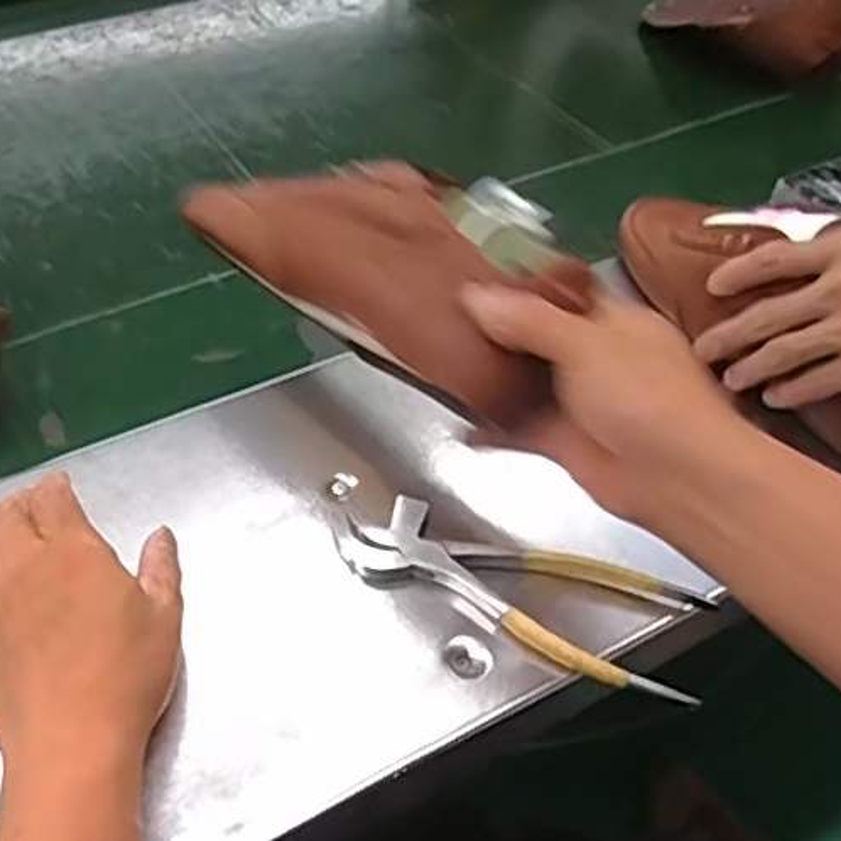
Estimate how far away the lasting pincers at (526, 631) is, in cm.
47.8
